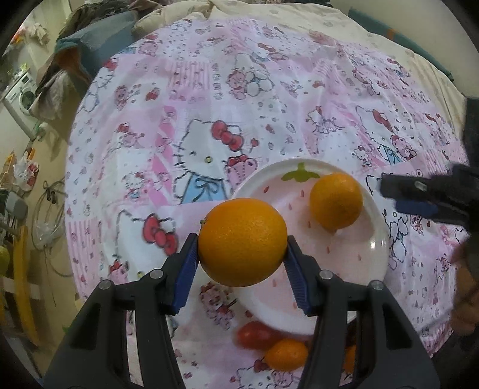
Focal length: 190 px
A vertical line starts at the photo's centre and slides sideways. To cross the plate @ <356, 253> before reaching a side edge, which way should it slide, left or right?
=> right
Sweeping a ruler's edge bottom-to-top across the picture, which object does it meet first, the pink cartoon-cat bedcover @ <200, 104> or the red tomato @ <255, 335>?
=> the red tomato
